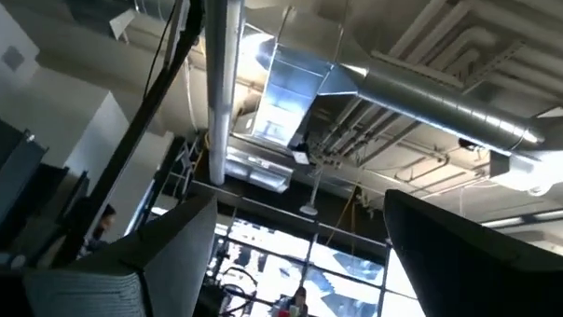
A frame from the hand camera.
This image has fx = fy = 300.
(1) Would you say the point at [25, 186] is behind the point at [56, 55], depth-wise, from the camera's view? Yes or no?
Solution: No
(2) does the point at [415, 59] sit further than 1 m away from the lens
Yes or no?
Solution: Yes
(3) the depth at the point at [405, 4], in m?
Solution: 1.95 m
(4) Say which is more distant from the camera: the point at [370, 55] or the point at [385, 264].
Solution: The point at [385, 264]
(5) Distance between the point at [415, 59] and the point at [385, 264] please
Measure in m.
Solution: 3.81 m
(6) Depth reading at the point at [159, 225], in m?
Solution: 0.08 m
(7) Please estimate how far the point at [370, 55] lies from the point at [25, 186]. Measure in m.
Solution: 3.35 m
